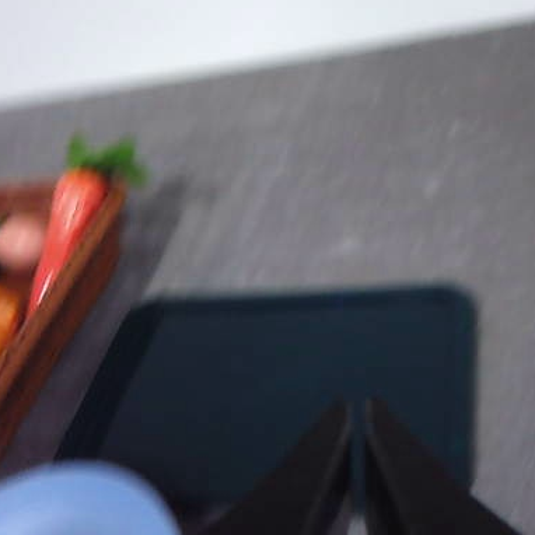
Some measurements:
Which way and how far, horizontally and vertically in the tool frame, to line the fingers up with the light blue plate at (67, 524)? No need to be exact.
Left 7 in; down 8 in.

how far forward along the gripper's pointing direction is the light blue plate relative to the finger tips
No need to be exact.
8 in.

